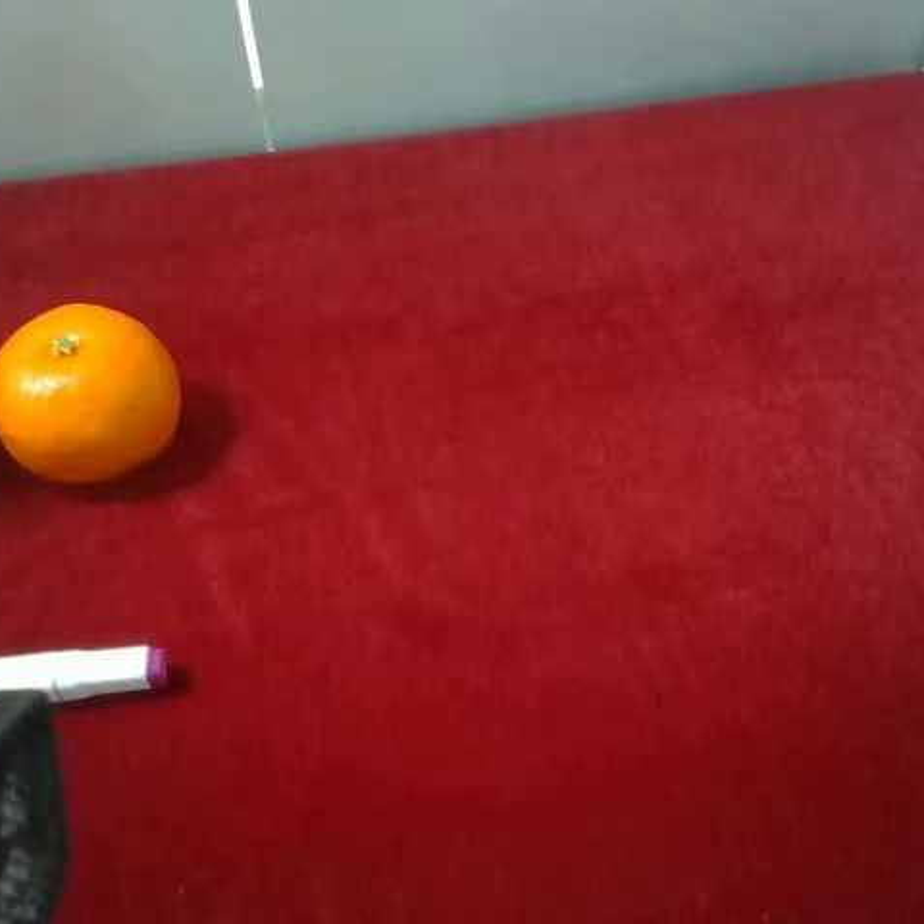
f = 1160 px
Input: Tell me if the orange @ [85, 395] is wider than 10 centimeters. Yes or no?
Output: no
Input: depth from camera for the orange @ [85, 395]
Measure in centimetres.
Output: 45.5 centimeters
